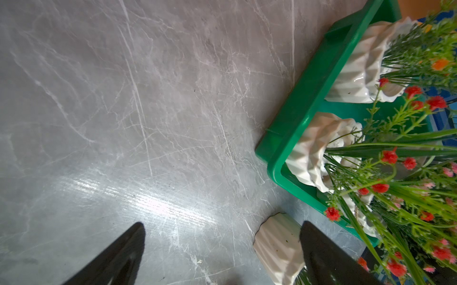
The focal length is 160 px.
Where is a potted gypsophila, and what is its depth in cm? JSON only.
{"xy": [405, 51], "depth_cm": 15.2}
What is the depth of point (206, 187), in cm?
22.3
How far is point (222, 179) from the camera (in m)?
0.23
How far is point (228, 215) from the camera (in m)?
0.25
